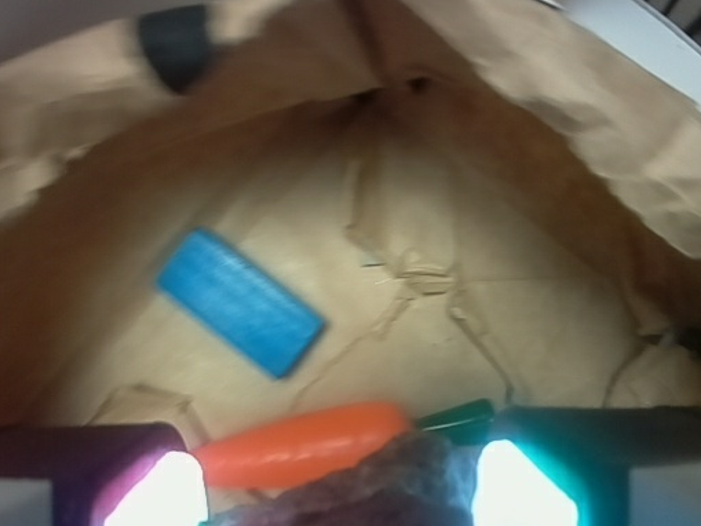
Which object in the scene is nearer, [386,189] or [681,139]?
[681,139]

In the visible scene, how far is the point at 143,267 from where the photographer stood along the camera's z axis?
16.8cm

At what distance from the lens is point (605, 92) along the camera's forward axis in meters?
0.081

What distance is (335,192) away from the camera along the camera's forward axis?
181 millimetres

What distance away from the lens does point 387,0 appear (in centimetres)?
8.7

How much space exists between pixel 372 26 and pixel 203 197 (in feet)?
0.312

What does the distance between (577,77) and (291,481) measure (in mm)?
146

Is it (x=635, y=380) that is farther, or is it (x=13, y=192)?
(x=635, y=380)

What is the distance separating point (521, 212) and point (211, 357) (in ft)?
0.438

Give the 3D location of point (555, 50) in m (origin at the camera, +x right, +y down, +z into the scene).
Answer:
(0.035, -0.037, 0.080)

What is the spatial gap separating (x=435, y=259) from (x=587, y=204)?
2.34 inches

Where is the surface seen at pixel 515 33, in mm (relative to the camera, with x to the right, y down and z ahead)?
(28, -39, 79)

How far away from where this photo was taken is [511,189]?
0.591ft

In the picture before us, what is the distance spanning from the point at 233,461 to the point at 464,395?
0.295ft

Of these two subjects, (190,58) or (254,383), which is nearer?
(190,58)

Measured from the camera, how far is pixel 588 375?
17.3 cm

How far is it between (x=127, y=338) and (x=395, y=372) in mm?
107

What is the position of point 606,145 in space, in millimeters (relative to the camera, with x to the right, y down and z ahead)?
(46, -21, 84)

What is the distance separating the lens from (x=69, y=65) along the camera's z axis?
0.333ft

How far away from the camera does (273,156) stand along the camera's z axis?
0.580 ft

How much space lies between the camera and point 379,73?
12.3cm
